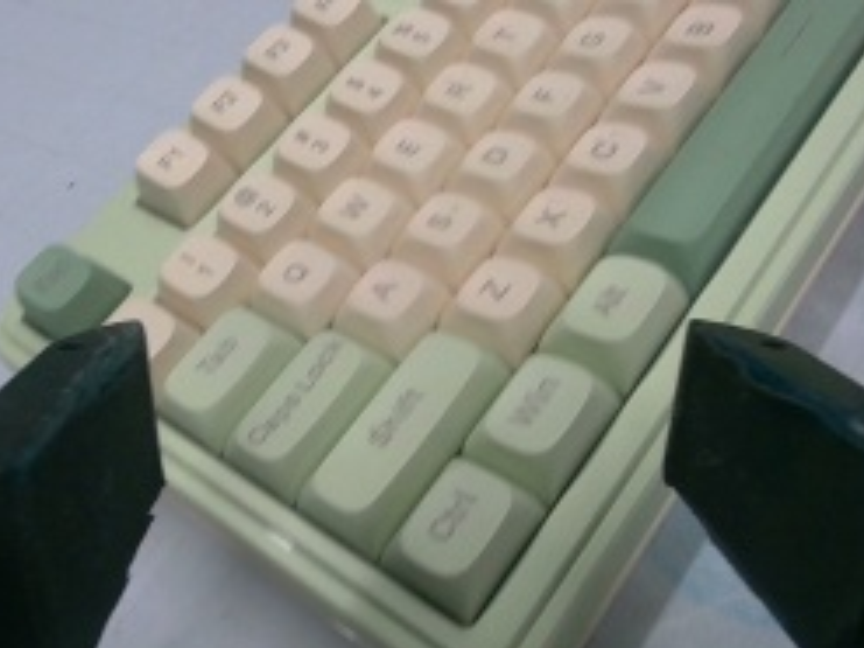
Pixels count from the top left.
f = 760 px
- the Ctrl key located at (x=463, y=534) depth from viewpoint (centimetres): 11.6
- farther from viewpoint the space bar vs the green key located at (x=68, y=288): green key
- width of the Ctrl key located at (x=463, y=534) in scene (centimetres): 1.7
